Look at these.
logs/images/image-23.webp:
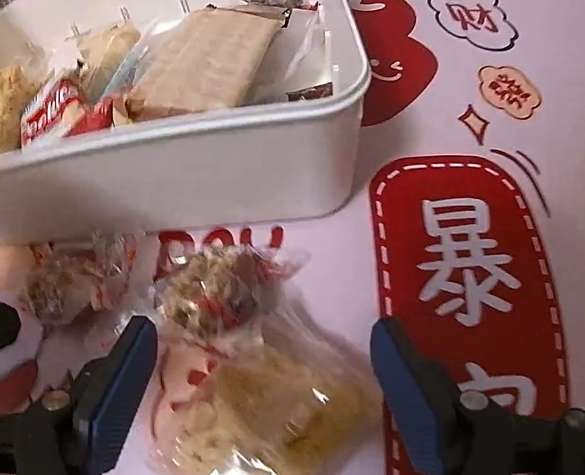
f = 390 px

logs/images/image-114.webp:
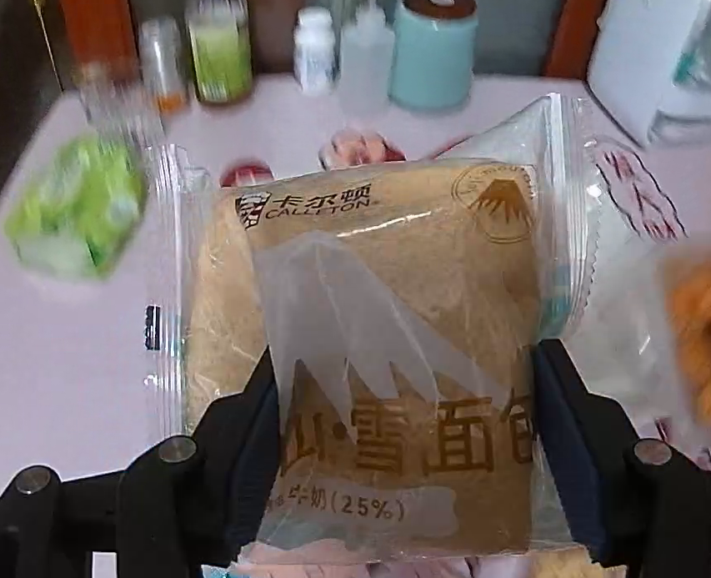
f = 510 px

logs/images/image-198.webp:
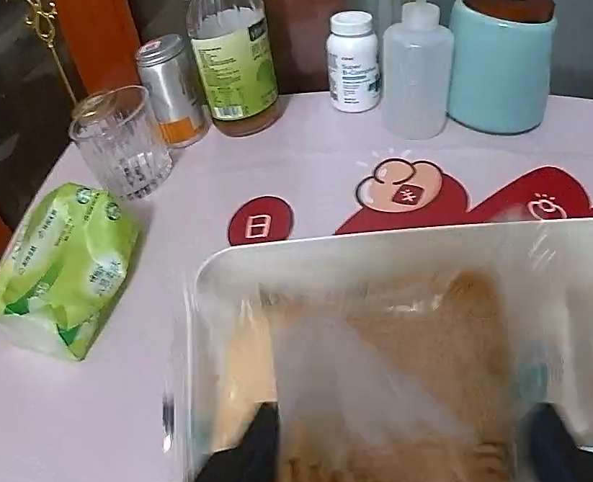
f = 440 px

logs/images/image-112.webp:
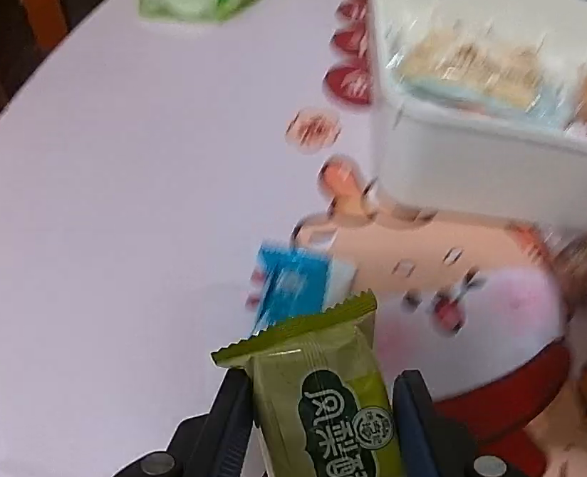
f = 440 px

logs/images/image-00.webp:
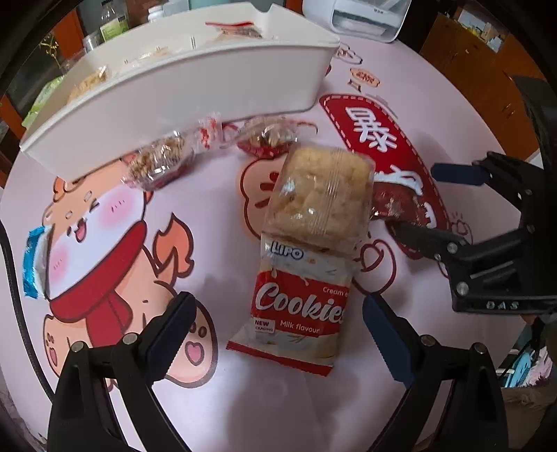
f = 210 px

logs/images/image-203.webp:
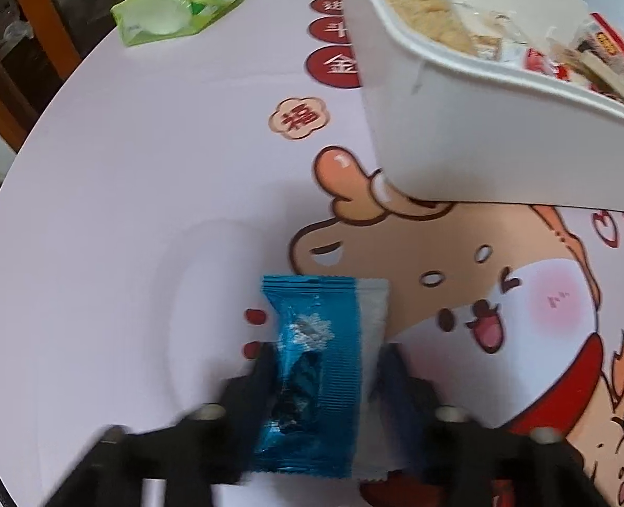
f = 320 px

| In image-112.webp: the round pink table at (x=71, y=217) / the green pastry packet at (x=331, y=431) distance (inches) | 8.9 |
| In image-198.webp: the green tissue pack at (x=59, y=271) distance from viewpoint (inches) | 12.4 |
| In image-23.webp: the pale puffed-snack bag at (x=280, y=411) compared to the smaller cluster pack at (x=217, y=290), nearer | pale puffed-snack bag |
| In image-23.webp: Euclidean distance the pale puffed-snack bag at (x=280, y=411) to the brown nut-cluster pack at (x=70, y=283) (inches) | 4.6 |
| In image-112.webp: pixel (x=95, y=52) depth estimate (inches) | 14.4 |
